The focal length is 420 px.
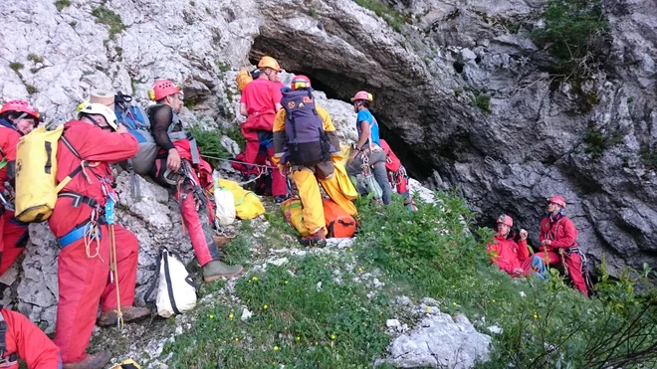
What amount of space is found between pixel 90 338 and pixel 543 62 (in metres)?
14.5

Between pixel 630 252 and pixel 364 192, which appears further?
pixel 630 252

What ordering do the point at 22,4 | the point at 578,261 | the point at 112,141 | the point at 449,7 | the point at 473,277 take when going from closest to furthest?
the point at 112,141 < the point at 473,277 < the point at 22,4 < the point at 578,261 < the point at 449,7

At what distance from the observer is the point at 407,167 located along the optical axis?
55.0ft

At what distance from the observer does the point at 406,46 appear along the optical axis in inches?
502

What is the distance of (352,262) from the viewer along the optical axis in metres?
4.89

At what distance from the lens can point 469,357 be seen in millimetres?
3662

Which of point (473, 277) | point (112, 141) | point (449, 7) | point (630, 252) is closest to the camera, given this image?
point (112, 141)

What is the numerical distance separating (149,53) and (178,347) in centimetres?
576

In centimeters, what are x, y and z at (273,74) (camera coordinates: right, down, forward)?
(-95, -190, 718)

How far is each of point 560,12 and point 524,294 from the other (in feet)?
37.7

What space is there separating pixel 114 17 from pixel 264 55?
5.10 metres

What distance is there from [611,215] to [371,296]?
1082 centimetres

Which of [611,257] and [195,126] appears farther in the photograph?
[611,257]

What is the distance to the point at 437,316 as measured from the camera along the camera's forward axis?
165 inches

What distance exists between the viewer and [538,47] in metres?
13.8

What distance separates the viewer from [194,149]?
5.19 m

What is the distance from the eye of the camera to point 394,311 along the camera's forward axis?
4.23 metres

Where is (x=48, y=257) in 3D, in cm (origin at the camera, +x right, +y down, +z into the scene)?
(-293, 76, 436)

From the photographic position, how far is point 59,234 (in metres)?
3.60

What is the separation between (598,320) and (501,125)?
11908 millimetres

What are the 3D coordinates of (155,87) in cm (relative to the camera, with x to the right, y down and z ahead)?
(-207, -117, 500)

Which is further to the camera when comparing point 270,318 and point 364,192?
point 364,192
